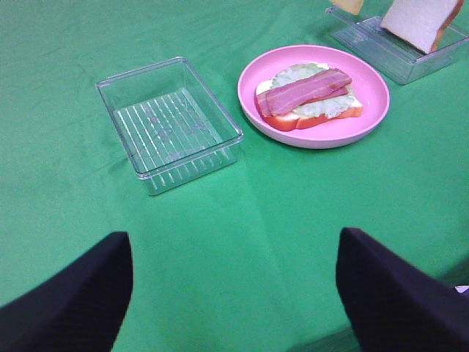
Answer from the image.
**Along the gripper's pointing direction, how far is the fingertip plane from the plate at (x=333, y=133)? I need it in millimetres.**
369 millimetres

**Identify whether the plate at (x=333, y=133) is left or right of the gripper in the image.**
right

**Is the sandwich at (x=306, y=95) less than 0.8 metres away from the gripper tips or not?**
yep

